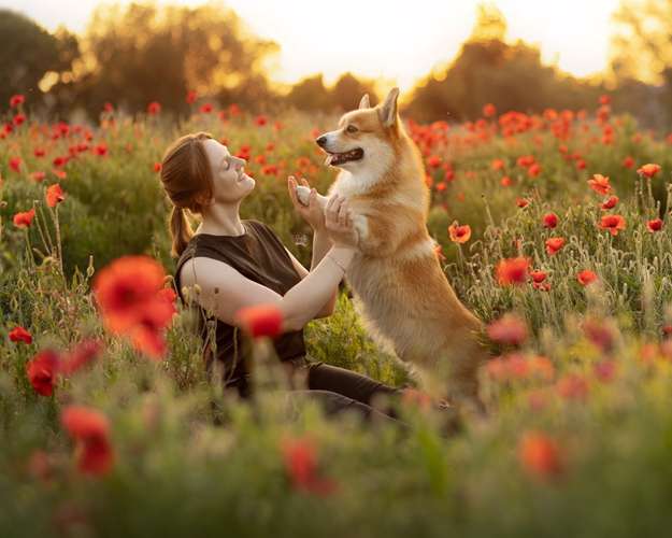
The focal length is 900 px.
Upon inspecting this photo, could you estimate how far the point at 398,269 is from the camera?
13.5 ft

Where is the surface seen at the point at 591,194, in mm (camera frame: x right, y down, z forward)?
(2001, -584, 7059)

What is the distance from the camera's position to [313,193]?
362cm

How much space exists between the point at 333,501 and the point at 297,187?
2.33m

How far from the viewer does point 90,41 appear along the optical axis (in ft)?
69.6

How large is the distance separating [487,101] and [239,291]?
22347 mm

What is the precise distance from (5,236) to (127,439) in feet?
12.8

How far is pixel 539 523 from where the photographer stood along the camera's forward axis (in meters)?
1.48

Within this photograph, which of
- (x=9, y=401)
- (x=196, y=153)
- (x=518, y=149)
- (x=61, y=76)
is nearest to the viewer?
(x=9, y=401)

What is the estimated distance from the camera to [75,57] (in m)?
21.3

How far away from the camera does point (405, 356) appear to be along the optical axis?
13.6ft

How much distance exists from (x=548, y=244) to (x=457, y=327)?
76cm

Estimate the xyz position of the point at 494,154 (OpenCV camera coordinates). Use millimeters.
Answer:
(1673, -1212, 9555)

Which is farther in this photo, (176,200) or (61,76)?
(61,76)

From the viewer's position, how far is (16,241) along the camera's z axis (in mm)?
3906

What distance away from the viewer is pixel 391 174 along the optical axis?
4.44 meters

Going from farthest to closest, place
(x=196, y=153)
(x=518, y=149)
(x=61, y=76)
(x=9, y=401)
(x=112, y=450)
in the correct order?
(x=61, y=76)
(x=518, y=149)
(x=196, y=153)
(x=9, y=401)
(x=112, y=450)

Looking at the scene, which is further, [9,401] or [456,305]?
[456,305]

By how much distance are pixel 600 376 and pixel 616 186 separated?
22.3ft

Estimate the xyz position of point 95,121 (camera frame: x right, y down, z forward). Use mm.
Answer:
(-5736, -3521, 21500)

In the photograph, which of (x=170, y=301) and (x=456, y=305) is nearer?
(x=170, y=301)

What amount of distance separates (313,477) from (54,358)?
30.2 inches

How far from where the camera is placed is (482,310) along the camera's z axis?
4.32 meters
